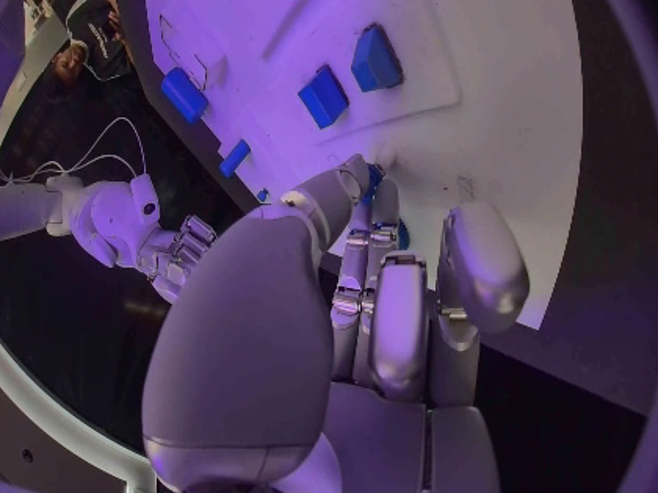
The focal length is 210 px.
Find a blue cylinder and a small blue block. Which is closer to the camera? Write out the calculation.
Blue cylinder: pixel (237, 155), depth ≈ 21.7 cm
Small blue block: pixel (323, 96), depth ≈ 9.8 cm
Depths: 9.8 < 21.7
Closer to the camera: small blue block
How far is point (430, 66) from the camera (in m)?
0.066
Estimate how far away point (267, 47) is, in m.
0.114
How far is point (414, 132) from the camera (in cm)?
10.2
